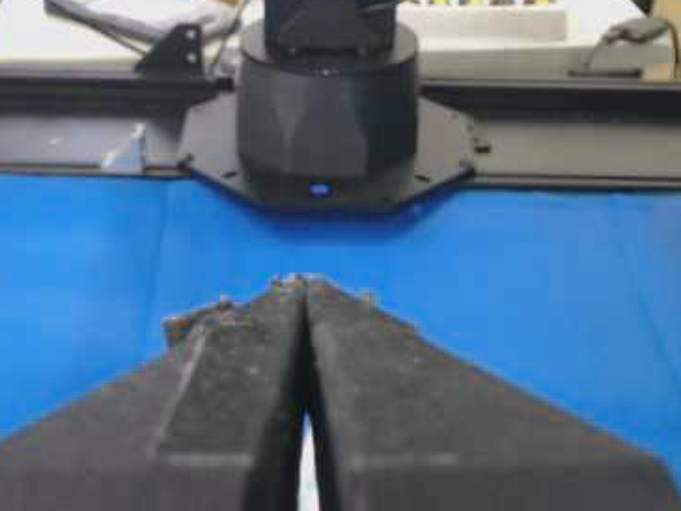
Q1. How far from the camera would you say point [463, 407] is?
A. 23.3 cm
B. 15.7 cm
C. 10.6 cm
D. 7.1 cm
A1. C

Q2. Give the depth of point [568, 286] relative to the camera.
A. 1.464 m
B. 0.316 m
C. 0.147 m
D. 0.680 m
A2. D

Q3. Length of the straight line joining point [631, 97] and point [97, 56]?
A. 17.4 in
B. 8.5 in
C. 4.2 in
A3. A

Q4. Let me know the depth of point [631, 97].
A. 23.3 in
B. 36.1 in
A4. B

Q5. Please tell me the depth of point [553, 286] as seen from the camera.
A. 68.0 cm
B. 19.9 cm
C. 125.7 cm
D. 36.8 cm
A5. A

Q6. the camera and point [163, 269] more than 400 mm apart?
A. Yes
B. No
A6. A

